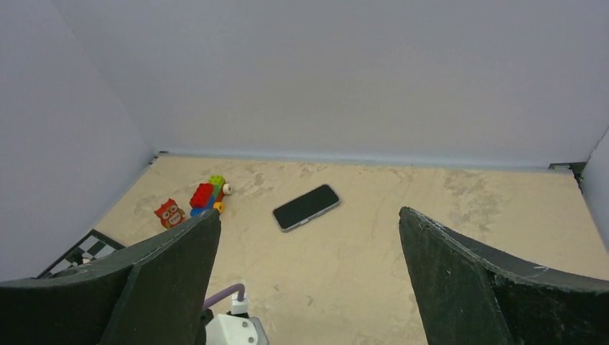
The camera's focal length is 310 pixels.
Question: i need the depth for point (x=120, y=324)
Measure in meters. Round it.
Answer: 0.07m

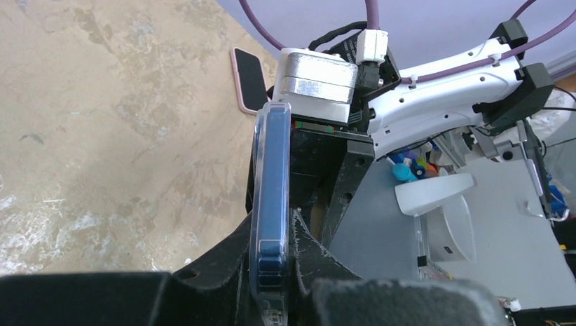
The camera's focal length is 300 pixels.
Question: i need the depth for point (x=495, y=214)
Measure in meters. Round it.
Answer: 2.36m

